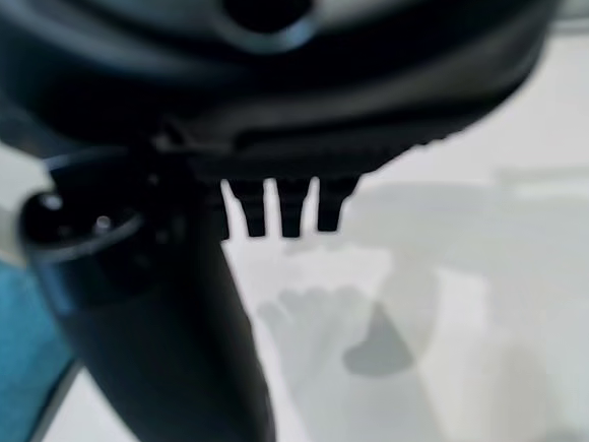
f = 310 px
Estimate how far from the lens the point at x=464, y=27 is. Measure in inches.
Approximately 1.8 inches.
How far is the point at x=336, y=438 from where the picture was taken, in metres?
Approximately 0.202 metres.
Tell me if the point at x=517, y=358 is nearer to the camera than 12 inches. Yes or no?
Yes.
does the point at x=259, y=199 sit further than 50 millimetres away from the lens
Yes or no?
Yes.
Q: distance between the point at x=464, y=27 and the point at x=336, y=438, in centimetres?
Approximately 23.4 centimetres.
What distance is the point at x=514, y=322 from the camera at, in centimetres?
Approximately 17.6 centimetres.
